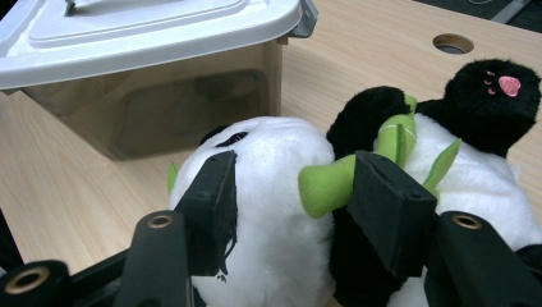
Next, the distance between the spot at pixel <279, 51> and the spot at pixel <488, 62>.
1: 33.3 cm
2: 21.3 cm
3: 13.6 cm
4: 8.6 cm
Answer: 3
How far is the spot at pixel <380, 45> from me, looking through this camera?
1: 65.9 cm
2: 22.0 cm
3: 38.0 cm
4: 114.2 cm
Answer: 3
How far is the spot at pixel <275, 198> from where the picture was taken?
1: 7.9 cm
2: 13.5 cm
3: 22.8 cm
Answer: 2
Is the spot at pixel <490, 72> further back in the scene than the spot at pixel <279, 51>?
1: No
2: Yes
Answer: 1
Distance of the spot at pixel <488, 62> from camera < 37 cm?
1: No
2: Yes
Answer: 2
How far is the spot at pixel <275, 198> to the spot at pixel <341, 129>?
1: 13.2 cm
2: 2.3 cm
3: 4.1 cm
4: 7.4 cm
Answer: 4
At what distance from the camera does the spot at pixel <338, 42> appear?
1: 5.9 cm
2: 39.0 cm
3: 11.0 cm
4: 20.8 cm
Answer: 2
